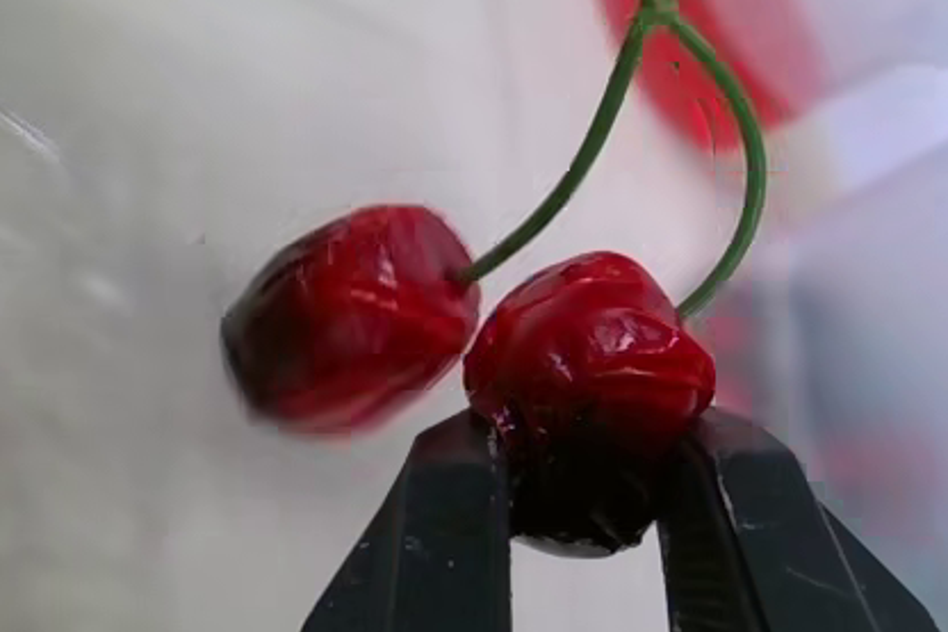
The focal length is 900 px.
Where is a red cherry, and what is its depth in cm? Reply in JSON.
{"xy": [584, 370], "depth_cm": 8.4}
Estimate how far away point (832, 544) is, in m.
0.07
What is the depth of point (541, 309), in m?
0.09
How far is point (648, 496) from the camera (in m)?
0.09
